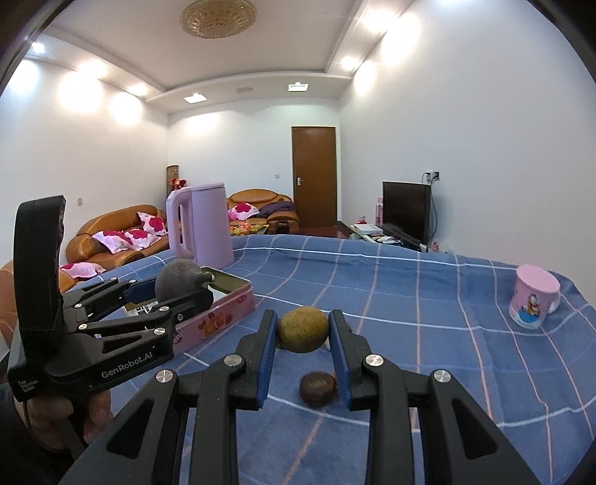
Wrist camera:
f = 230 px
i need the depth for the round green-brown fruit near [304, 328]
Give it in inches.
The depth is 4.1 in.
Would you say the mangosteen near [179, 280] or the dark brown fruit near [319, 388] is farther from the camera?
The dark brown fruit lies farther out.
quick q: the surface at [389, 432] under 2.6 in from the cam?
yes
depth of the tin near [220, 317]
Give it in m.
About 0.314 m.
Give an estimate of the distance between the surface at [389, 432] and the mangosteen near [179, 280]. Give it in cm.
Close to 16.7 cm.
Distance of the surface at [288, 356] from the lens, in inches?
It's 10.5 in away.
